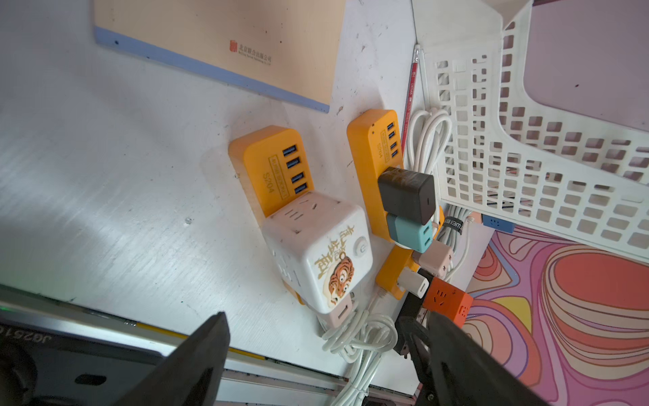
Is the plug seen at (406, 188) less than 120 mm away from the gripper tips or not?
No
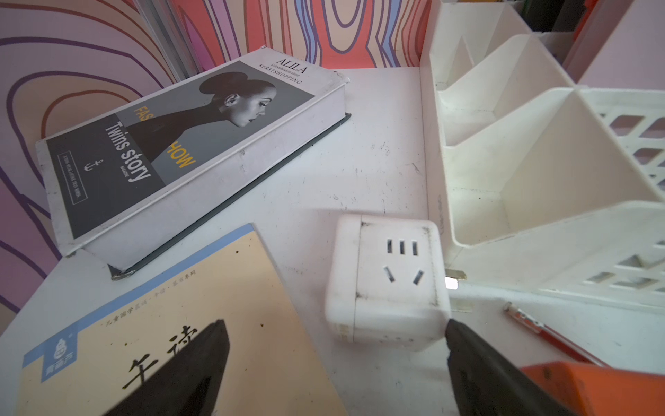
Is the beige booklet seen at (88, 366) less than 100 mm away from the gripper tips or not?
No
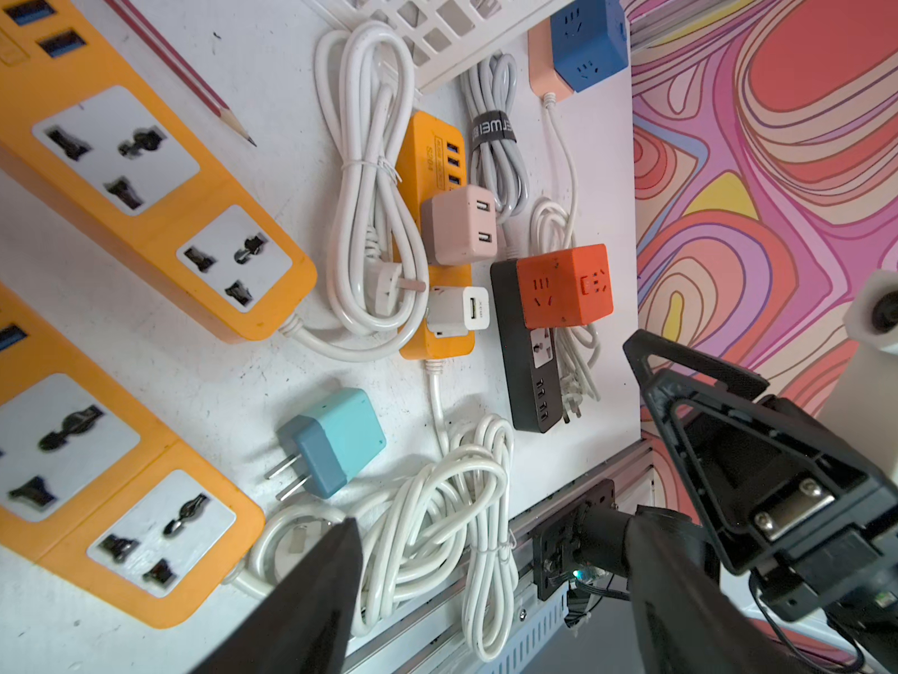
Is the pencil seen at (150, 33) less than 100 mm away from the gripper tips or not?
No
